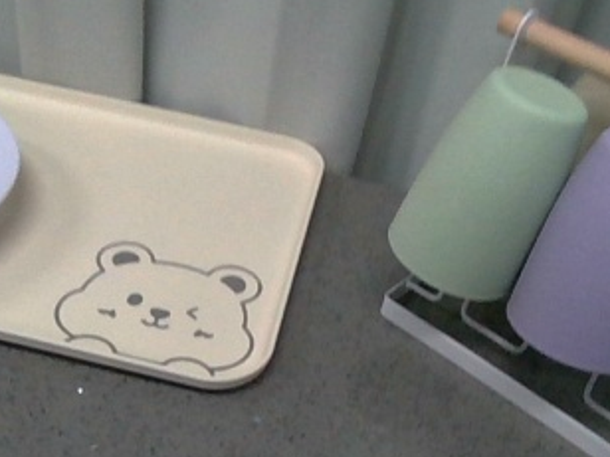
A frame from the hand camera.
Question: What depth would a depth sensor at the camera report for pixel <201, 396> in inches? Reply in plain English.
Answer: Pixel <201, 396> sits about 16.7 inches away.

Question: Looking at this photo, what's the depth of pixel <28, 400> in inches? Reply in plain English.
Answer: About 15.8 inches from the camera.

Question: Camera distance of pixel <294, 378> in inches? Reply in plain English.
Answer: Pixel <294, 378> sits about 17.6 inches away.

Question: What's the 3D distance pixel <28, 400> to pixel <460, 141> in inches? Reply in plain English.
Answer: The distance is about 10.3 inches.

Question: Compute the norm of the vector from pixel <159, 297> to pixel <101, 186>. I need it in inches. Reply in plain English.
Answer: The distance is about 5.0 inches.

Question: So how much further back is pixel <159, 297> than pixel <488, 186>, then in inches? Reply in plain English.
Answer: Pixel <159, 297> sits 3.0 inches further back.

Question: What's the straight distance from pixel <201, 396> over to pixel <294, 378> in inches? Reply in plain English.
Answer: Close to 2.2 inches.

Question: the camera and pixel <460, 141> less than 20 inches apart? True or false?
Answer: True.

